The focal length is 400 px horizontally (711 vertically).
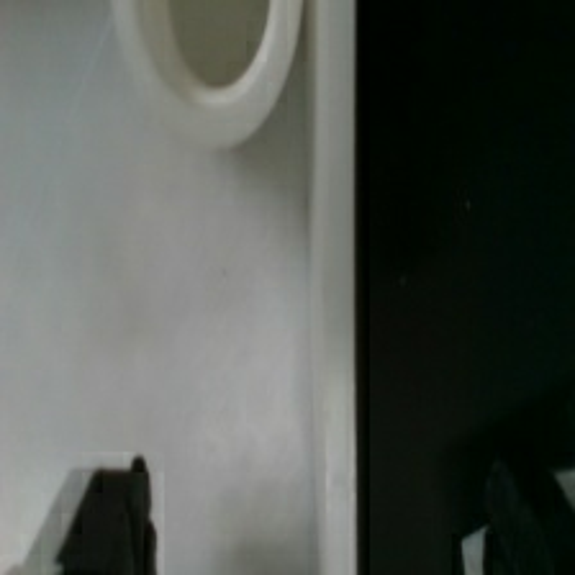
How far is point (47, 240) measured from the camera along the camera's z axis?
0.102 meters

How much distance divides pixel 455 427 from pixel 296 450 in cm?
4.8

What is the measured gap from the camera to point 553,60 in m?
0.103

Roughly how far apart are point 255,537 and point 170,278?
0.051 m

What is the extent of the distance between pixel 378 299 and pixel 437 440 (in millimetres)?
33

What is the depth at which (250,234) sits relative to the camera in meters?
0.105

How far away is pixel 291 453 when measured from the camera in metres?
0.117

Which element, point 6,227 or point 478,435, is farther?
point 478,435

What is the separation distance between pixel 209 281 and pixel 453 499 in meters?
0.083

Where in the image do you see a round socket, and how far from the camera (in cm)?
[219, 65], 9.5 cm

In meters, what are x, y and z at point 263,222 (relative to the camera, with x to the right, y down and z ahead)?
(-0.007, -0.009, 0.105)

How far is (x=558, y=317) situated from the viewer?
117 millimetres

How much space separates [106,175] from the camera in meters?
0.100

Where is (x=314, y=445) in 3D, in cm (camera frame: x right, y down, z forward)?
(0.7, 2.6, 11.7)

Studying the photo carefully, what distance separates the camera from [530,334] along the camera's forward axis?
11.7cm

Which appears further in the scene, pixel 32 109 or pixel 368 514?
pixel 368 514

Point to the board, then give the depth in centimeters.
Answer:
[155,309], 10.7 centimeters

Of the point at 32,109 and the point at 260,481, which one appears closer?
the point at 32,109

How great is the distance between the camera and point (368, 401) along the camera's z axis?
117 millimetres
